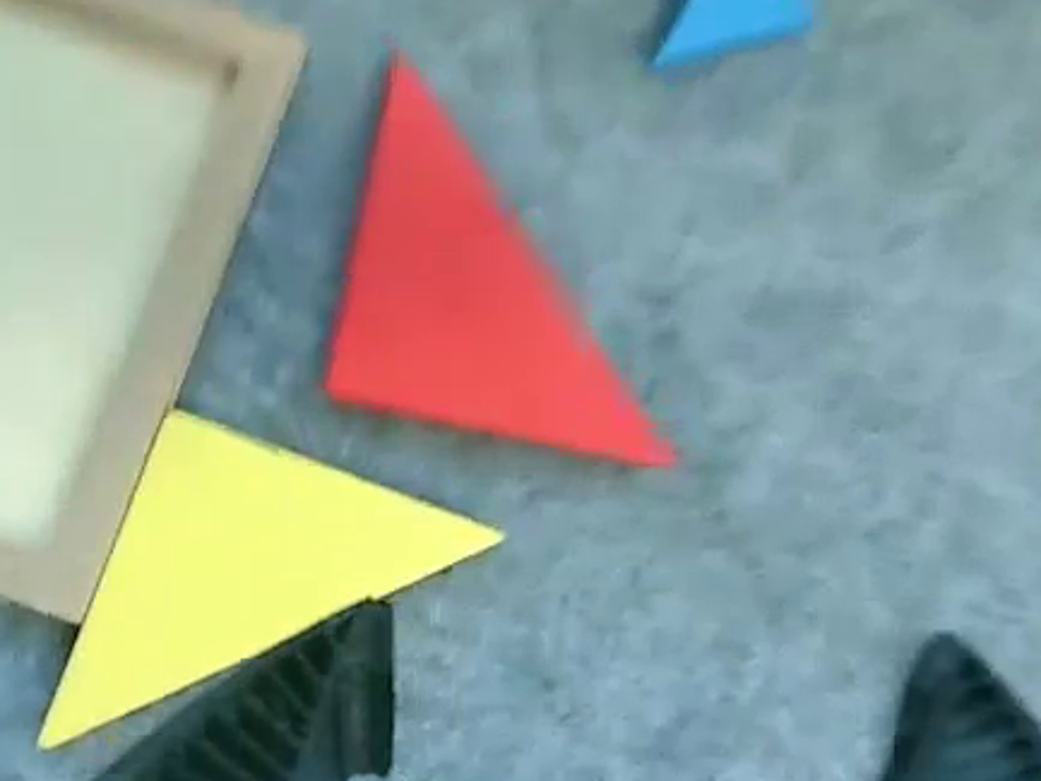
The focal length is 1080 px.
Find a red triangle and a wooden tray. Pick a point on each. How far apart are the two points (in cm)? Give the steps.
Red triangle: pixel (467, 320), depth ≈ 21.0 cm
Wooden tray: pixel (181, 332), depth ≈ 20.4 cm
Gap across the image ≈ 5.4 cm
Depth gap = 21.0 - 20.4 = 0.6 cm
Straight-line distance = √(gap across the image² + depth gap²) = √(5.4² + 0.6²) = 5.4 cm
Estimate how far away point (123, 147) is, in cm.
21.0
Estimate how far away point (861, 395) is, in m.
0.22
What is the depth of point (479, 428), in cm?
21.6
